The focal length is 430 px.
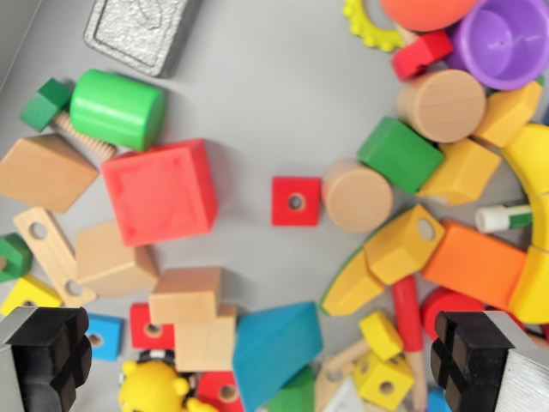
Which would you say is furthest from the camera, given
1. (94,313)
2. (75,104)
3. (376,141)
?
(94,313)

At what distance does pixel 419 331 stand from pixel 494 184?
0.409 ft

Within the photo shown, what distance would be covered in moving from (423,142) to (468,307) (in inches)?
5.39

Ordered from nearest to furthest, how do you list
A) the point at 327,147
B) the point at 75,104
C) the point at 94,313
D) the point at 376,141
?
the point at 75,104 < the point at 376,141 < the point at 327,147 < the point at 94,313

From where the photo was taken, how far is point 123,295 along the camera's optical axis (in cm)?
33.8

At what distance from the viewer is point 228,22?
0.291 m

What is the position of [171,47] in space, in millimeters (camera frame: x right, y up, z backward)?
(-68, 99, -271)

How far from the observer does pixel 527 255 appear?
1.028 ft

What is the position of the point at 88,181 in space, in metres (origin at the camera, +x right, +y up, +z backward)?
(-0.138, 0.018, -0.313)

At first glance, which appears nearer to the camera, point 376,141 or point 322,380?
point 376,141

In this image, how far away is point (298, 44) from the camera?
29.5cm

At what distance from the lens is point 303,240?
33.3cm

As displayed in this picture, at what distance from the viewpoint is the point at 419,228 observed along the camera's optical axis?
298 millimetres

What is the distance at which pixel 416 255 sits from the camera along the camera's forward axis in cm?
28.4

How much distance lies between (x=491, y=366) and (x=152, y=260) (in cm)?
28.2

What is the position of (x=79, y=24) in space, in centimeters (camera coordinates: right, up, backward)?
(-13.2, 11.9, -28.6)

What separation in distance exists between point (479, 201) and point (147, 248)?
0.824ft

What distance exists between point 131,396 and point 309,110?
0.812 ft

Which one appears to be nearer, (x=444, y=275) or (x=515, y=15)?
(x=515, y=15)

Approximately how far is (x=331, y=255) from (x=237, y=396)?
0.138m

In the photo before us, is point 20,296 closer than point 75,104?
No

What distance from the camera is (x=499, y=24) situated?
0.946ft

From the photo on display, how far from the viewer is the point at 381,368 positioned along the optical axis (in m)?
0.327
